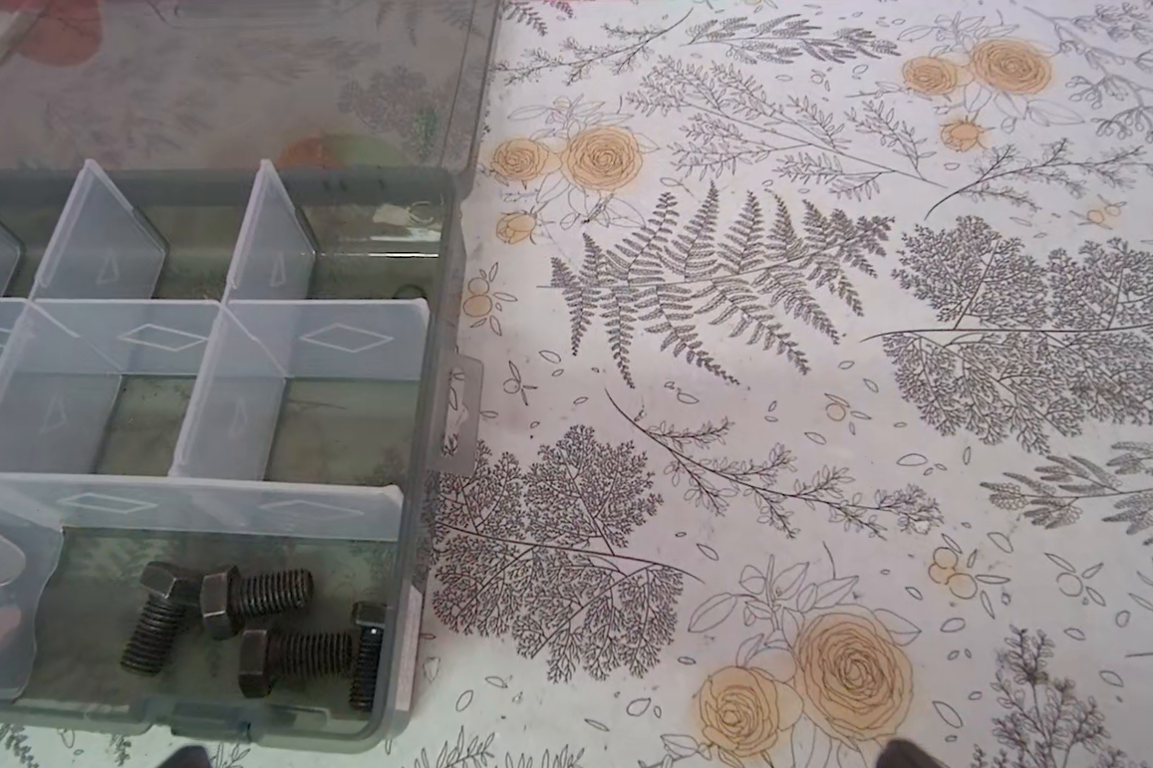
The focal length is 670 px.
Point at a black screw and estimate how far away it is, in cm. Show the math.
Pixel: (168, 582)
Opposite edges: (147, 674), (175, 565)
Span in pixels = √((175 − 147)² + (674 − 565)²) = 113 px
Physical span ≈ 3.7 cm
Distance = focal length × physical span ÷ span in pixels = 670 × 3.7 ÷ 113 = 21.9 cm
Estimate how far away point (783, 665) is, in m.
0.231
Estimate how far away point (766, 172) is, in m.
0.324
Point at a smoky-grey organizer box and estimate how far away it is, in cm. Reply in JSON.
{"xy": [82, 341], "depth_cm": 26.4}
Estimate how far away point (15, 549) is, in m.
0.237
